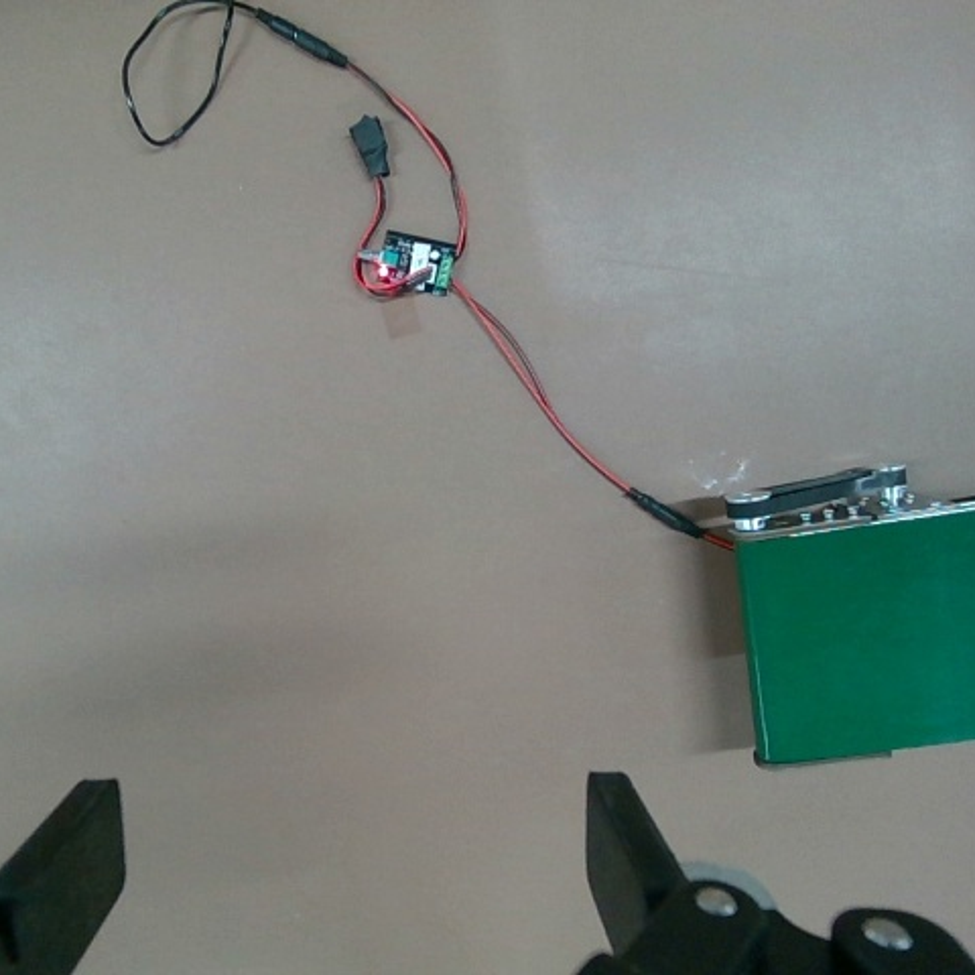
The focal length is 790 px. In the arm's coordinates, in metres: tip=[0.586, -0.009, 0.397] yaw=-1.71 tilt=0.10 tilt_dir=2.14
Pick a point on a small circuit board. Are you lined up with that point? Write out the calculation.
Small circuit board: pixel (405, 254)
Spot straight below the gripper: (438, 496)
Offset right in the image ≈ -0.019 m
Offset up in the image ≈ 0.166 m
Image right, in the arm's axes = (cos(yaw), sin(yaw)) = (cos(-1.71), sin(-1.71)) = (-0.139, -0.990)
Image up, in the arm's axes = (-sin(yaw), cos(yaw)) = (0.990, -0.139)
Move = offset right × image right + offset up × image up = -0.019 × (-0.139, -0.990) + 0.166 × (0.990, -0.139) = (0.167, -0.004) m
Goal = tip + move = (0.586, -0.009) + (0.167, -0.004) = (0.753, -0.013) m
Distance to move = √(0.167² + (-0.004)²) = 0.167 m
Lined up (within 0.02 m)? 0.167 ≥ 0.02, so no
